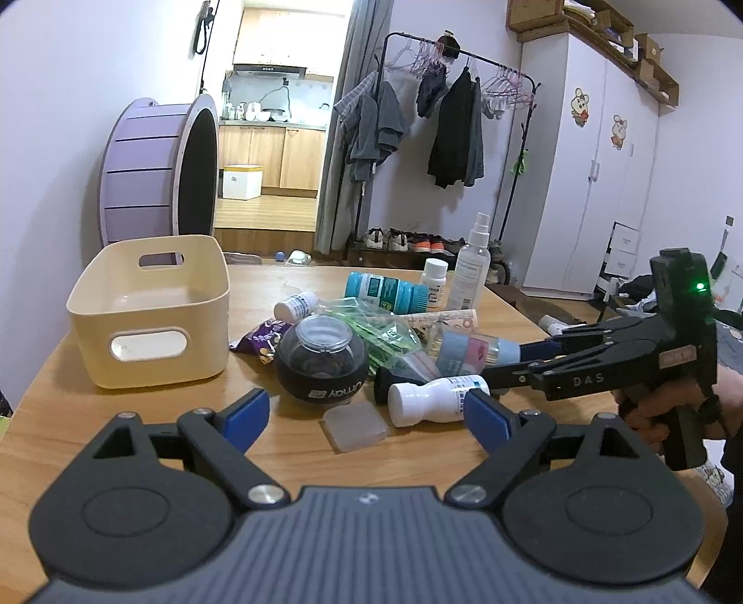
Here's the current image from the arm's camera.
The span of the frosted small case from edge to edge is 1.6 inches.
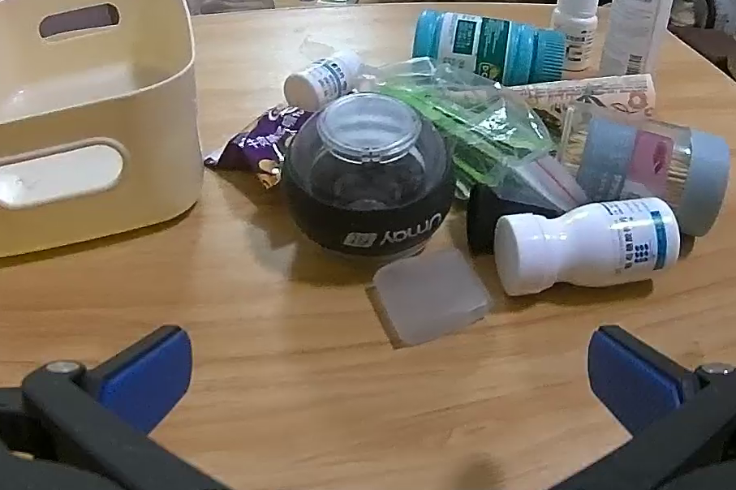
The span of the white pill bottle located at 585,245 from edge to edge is 1.3 inches.
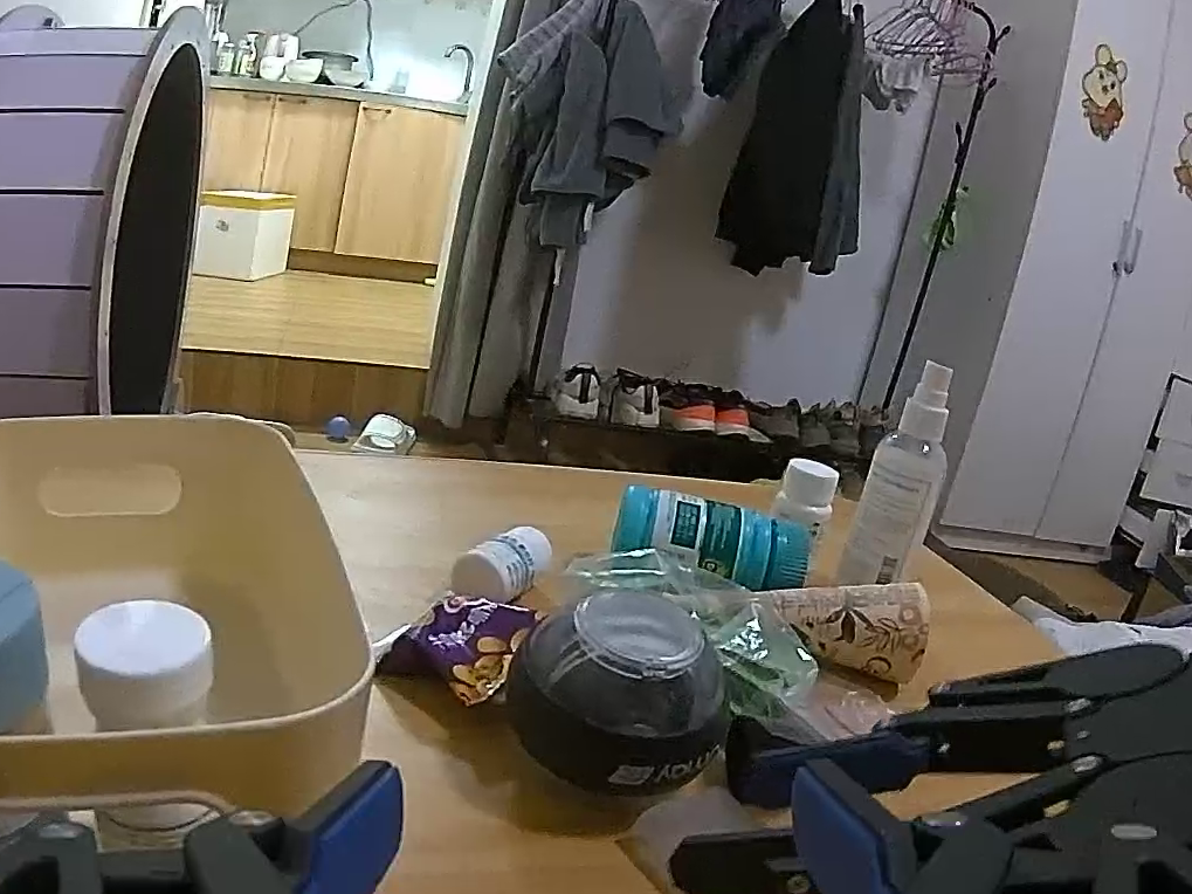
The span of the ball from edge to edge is 2.6 inches.
